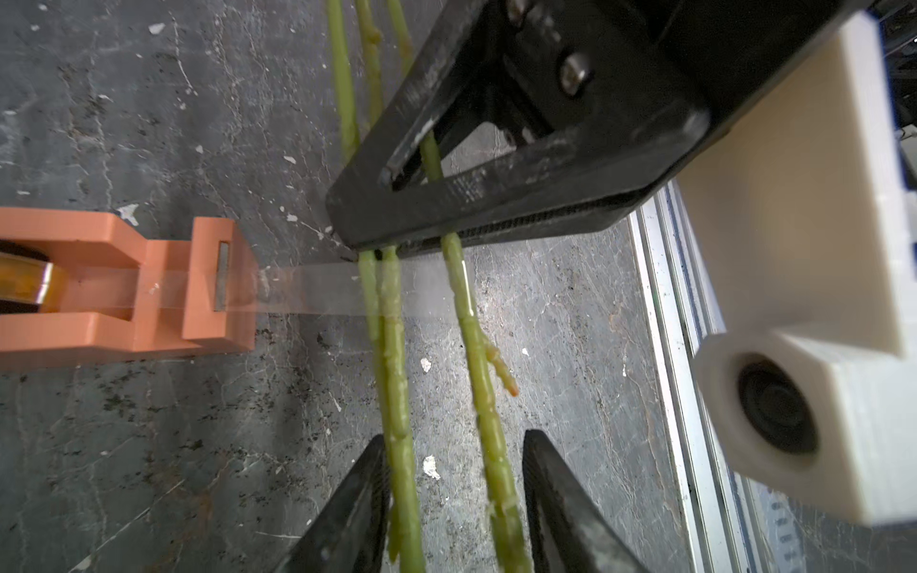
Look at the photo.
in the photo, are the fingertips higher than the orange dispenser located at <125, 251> No.
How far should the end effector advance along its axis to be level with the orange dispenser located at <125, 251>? Approx. 4.7 centimeters.
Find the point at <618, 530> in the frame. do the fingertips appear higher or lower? Higher.
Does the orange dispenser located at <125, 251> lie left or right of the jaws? Left.
